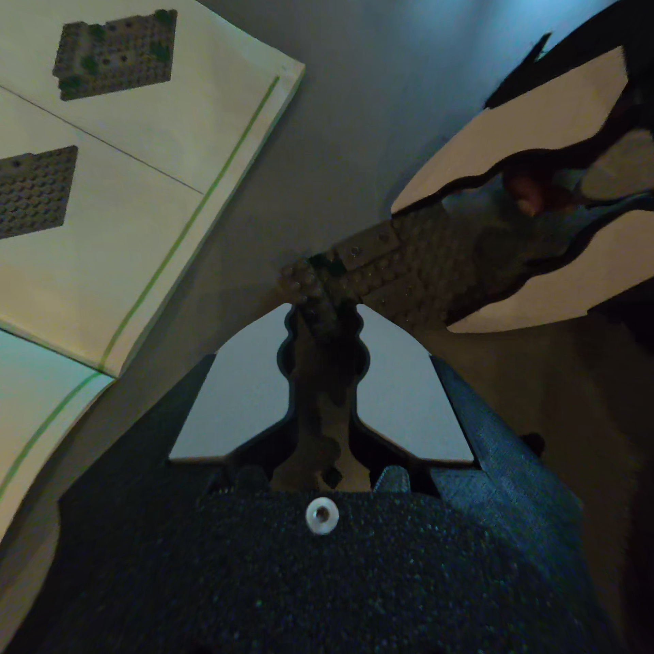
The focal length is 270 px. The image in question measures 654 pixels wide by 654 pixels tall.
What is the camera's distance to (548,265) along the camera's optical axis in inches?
4.93

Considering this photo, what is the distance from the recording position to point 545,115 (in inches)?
4.25

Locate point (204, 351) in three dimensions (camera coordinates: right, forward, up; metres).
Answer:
(-0.063, 0.141, -0.012)

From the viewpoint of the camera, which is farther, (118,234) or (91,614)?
(118,234)

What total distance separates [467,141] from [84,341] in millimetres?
193

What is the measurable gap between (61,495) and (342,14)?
1.011 ft

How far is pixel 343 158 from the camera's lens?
0.543 feet

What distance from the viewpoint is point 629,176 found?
4.61 inches

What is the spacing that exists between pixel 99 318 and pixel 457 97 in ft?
0.83

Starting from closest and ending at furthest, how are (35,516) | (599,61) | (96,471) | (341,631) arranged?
(341,631) → (96,471) → (599,61) → (35,516)

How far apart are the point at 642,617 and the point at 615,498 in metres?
0.07

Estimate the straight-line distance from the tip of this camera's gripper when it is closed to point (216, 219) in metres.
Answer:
0.07

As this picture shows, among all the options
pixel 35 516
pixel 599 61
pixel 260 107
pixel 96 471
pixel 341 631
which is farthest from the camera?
pixel 260 107

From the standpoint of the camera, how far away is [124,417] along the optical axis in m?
0.13

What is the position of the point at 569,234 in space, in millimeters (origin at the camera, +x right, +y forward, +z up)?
(169, 191, 65)

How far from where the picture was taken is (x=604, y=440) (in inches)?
7.09

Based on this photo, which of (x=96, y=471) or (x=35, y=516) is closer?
(x=96, y=471)

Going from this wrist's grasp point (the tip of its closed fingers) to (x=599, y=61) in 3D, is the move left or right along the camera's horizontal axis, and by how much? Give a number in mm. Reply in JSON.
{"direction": "right", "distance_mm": 100}

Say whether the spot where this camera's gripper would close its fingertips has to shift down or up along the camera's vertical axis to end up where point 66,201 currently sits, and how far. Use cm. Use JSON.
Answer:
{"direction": "up", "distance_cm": 5.1}

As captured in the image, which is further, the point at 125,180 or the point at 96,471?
the point at 125,180

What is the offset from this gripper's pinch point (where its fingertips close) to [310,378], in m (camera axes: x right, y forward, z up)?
(-0.008, 0.005, -0.037)

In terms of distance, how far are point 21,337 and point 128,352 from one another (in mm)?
46

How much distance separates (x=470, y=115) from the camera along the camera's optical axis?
0.609 ft

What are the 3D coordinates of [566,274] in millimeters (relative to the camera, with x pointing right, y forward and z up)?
(101, 115, 22)

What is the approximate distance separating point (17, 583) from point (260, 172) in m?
0.22

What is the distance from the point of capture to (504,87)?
11.5cm

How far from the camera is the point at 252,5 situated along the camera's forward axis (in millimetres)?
164
